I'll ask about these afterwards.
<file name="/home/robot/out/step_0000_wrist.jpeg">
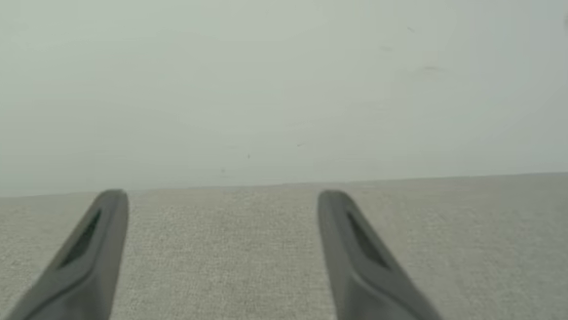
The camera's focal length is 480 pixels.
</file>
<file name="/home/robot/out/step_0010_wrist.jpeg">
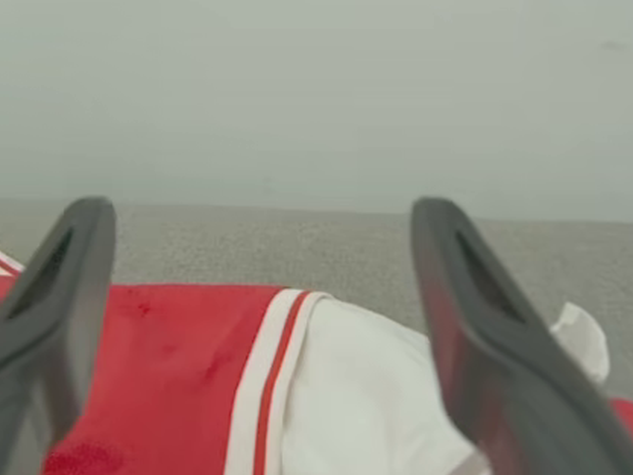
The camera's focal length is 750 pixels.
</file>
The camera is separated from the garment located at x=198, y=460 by 0.230 meters.
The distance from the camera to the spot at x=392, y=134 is 0.627 meters.
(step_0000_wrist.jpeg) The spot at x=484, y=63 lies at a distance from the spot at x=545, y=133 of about 0.125 meters.
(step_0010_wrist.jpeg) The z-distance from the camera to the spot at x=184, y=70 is 0.615 meters.
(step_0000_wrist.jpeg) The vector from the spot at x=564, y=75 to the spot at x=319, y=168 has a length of 0.313 meters.
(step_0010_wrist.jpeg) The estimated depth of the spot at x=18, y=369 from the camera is 0.078 meters.
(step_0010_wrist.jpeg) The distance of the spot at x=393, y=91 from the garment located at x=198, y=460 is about 0.434 meters.
